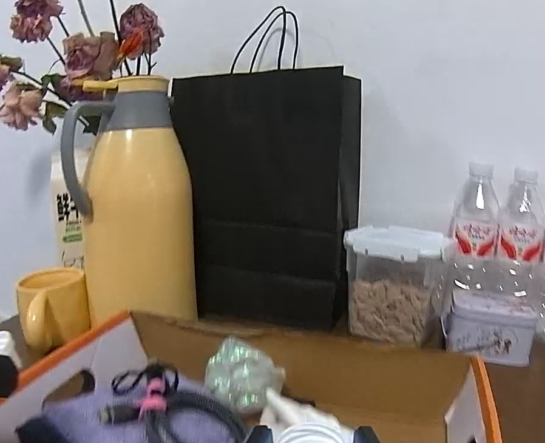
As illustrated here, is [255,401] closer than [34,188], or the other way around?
[255,401]

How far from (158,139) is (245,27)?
28.0cm

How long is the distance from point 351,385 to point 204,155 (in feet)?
1.220

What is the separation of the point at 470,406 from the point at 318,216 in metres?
0.302

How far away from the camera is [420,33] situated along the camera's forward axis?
572mm

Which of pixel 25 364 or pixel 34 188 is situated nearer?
pixel 25 364

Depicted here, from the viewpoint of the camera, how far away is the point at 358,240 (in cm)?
50.3

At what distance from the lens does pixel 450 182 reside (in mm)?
587

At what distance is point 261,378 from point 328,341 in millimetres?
64

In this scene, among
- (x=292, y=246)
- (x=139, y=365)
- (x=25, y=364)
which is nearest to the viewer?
(x=139, y=365)

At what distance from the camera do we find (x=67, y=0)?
0.782 meters

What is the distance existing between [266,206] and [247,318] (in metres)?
0.152

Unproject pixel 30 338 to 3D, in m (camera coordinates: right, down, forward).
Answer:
(-0.276, 0.115, 0.445)

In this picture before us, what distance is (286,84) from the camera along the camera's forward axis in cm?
54.0

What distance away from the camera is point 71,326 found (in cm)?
50.9

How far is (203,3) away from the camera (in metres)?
0.684

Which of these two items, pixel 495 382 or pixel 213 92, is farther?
pixel 213 92

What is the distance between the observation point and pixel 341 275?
1.811 ft

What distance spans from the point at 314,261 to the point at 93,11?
659mm

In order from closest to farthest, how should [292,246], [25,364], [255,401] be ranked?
[255,401]
[25,364]
[292,246]

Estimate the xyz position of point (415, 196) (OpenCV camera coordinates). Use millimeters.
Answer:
(196, -39, 609)

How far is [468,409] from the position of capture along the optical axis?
0.292 meters

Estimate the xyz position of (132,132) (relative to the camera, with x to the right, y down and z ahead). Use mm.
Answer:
(-156, -105, 489)
